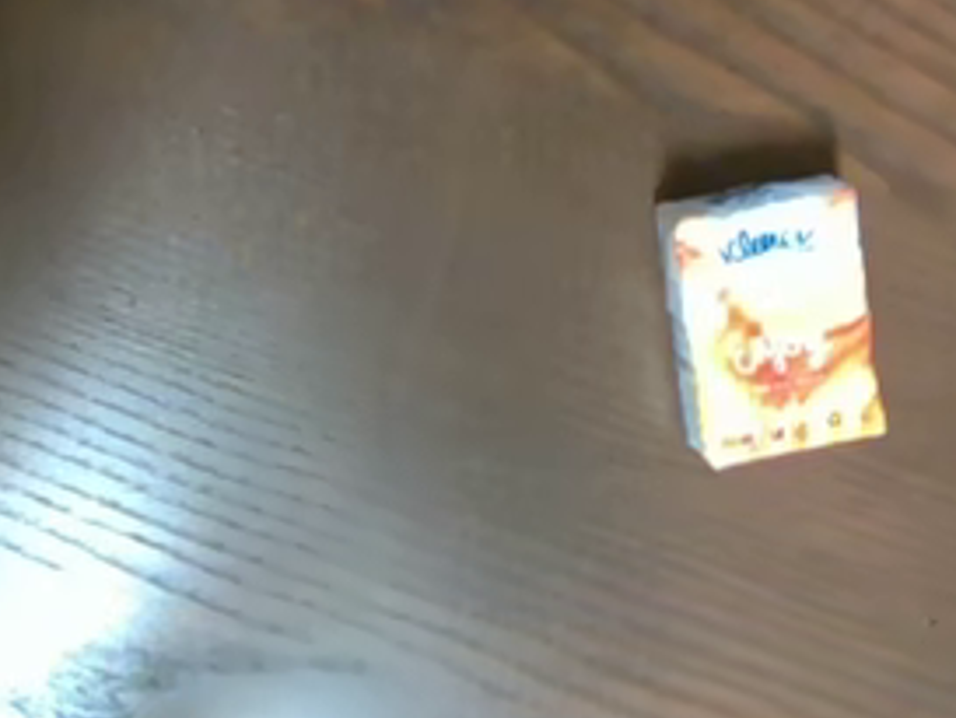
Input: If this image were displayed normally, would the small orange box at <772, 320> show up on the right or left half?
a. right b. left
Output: a
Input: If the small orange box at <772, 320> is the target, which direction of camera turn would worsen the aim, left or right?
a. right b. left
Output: b
